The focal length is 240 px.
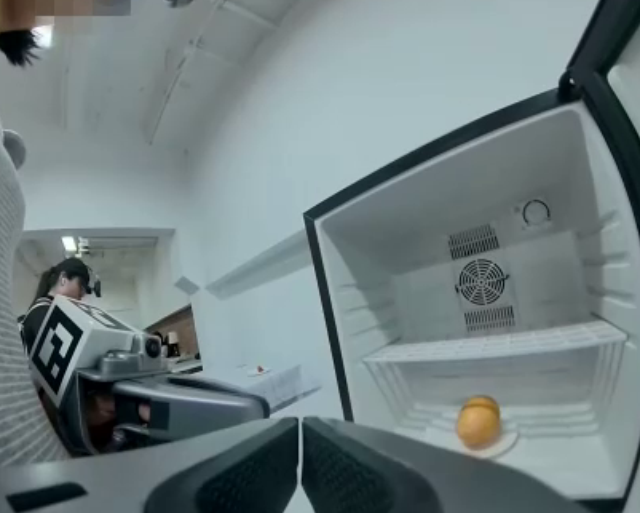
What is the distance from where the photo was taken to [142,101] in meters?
1.812

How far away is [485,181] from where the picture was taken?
12.55 inches

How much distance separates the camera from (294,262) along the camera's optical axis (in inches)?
53.79

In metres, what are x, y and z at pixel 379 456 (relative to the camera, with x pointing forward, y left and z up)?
(0.058, -0.020, -0.060)

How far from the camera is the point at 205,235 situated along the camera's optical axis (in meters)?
2.016

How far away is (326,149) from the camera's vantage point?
1.135m

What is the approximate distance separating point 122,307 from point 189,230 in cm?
296.2

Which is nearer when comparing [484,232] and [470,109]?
[484,232]

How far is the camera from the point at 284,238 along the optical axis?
4.302 ft

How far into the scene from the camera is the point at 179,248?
80.21 inches

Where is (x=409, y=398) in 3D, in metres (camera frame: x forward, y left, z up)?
(0.448, -0.199, -0.295)

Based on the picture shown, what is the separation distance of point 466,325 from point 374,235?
0.246 metres

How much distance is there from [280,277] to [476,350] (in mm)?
1255

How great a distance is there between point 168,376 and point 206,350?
2283 mm

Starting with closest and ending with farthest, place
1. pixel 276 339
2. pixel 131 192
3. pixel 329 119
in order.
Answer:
pixel 329 119 → pixel 276 339 → pixel 131 192

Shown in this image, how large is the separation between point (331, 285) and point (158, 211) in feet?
7.417

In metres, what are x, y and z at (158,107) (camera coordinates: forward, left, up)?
(1.909, 1.472, 1.493)

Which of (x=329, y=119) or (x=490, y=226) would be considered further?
(x=329, y=119)

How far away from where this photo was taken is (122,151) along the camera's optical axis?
1.869m

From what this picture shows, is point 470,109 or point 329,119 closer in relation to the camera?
point 470,109

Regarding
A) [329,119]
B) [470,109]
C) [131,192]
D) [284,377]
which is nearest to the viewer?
[470,109]

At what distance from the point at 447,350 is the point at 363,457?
0.311 m

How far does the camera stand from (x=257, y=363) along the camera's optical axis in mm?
1581
